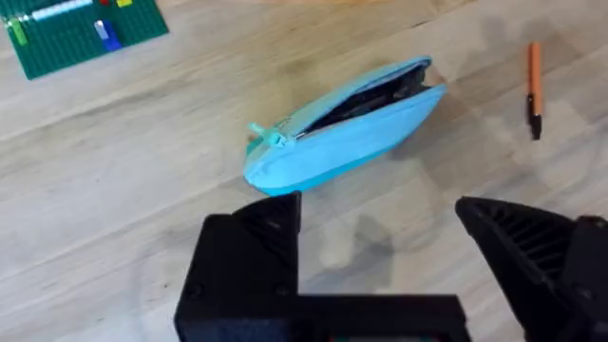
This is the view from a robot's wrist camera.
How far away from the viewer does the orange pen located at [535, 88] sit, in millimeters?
469
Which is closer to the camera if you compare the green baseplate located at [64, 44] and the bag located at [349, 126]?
bag
